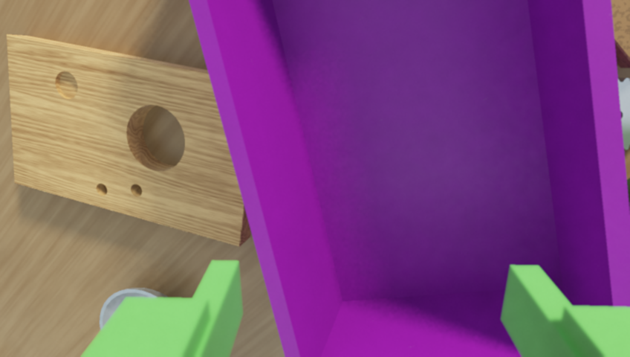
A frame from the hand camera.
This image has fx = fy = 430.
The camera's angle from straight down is 21°.
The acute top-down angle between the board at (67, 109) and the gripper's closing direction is 10°.
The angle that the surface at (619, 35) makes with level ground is 0°.
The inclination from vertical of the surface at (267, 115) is 0°.
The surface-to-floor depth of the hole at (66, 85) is 0.4 cm.
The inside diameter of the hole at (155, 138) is 5.0 cm.
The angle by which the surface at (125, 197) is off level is 0°.
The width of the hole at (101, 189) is 1.1 cm.
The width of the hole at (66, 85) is 2.1 cm.
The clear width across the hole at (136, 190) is 1.0 cm.
